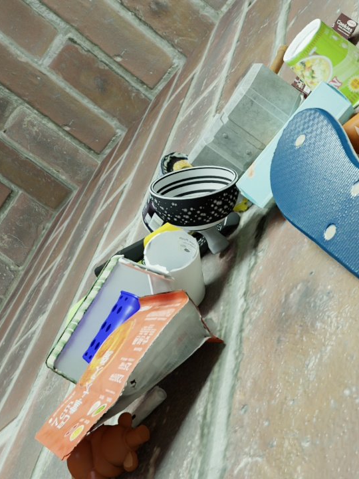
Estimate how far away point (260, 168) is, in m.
0.94
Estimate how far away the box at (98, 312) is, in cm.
94.5
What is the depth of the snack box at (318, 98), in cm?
79.3
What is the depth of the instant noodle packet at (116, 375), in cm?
72.9
